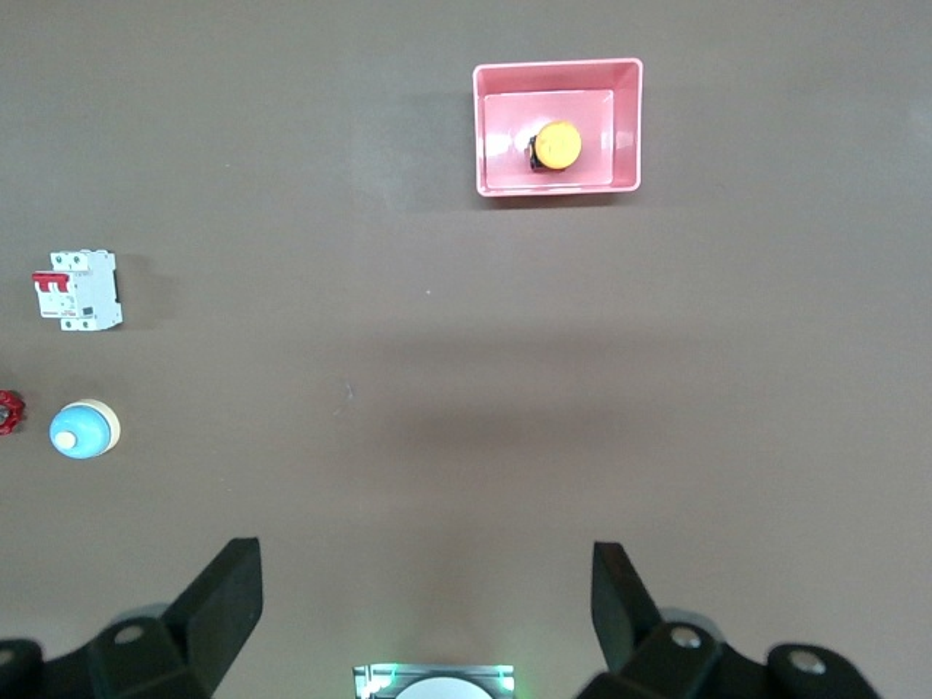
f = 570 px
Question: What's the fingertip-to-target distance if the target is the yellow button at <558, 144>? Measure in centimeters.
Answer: approx 40.1 cm

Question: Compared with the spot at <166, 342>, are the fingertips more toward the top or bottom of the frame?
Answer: bottom

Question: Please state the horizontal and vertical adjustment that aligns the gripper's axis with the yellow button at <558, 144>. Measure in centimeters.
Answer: right by 8.9 cm, up by 19.7 cm

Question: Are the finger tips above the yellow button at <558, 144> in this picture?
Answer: no

